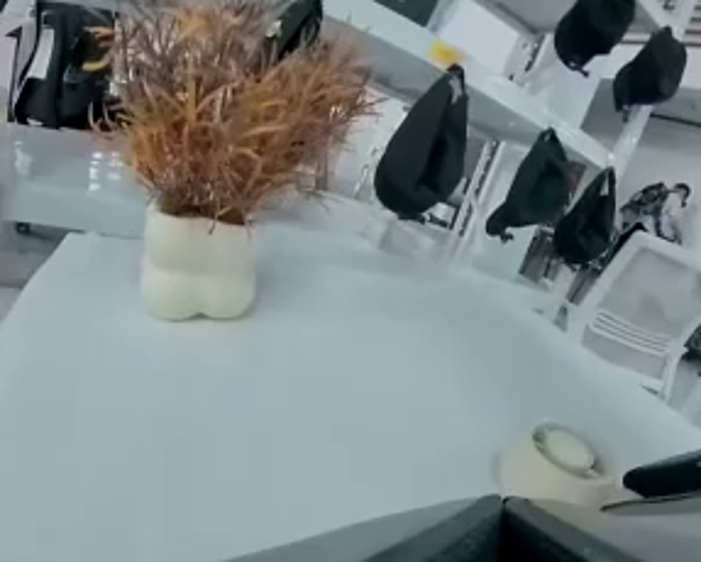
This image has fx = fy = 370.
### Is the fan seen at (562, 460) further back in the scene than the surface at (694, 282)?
No.

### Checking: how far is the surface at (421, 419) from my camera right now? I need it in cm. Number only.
25.0

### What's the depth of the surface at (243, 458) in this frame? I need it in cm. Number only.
19.0

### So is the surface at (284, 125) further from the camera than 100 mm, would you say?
Yes.

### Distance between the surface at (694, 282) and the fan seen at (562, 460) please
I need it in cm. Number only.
109.7

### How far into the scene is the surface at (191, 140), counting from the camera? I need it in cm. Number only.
24.7

